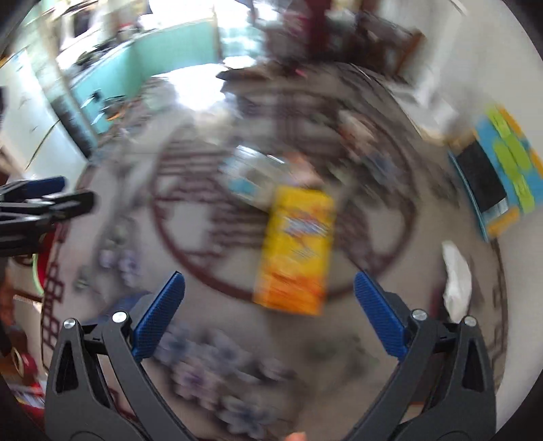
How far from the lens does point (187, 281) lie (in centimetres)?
22.2

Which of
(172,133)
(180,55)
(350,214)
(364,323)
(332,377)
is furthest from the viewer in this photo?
(180,55)

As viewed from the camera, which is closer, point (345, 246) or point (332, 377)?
point (332, 377)

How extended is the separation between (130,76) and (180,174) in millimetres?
2684

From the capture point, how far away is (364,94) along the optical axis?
422 mm

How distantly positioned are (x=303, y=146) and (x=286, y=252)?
0.194 m

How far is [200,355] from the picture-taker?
0.591 ft

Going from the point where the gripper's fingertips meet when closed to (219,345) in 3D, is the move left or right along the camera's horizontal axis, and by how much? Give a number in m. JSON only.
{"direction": "left", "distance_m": 0.056}

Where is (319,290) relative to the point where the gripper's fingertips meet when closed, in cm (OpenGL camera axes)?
(4.4, -3.6, -5.2)

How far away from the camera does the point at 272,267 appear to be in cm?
19.4

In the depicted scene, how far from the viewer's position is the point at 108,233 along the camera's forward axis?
0.826 feet

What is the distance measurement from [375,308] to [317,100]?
42.9cm

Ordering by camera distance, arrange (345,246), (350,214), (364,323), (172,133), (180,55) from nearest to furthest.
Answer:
(364,323), (345,246), (350,214), (172,133), (180,55)

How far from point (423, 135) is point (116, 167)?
0.647 meters

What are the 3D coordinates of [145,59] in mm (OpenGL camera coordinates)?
(-1601, 1971, -1763)

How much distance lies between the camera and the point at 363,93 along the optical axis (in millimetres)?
427

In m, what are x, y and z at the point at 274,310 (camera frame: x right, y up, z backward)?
(0.004, -0.105, -0.207)

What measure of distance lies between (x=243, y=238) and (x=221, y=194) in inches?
2.86

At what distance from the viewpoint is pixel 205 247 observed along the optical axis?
0.243 metres

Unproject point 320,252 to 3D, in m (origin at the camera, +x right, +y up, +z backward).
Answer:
(0.049, -0.039, -0.199)

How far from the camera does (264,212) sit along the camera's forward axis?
0.265 metres

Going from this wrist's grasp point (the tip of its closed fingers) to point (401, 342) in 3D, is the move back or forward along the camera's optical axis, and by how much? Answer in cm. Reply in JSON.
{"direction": "back", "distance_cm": 7.2}

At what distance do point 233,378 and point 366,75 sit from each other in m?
0.733

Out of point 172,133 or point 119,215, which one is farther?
point 172,133

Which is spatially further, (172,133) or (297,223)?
(172,133)

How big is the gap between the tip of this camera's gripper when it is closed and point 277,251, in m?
0.072

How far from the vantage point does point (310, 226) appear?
21.1 centimetres
